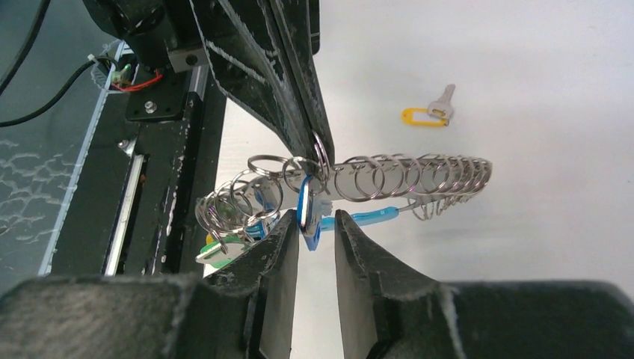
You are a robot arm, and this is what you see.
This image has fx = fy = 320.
In a selfie-style mirrored version of this photo, is the orange-yellow key seen at [425, 113] on the left side?
yes

If the wrist camera were rolled a half turn about its viewing axis before the shot, which side of the blue-headed key seen at [306, 213] would the orange-yellow key seen at [425, 113] appear on, right or left?
left

If this picture were rotated 90 degrees counterclockwise, which of the blue-headed key seen at [306, 213] or the orange-yellow key seen at [425, 113] would be further left?
the orange-yellow key

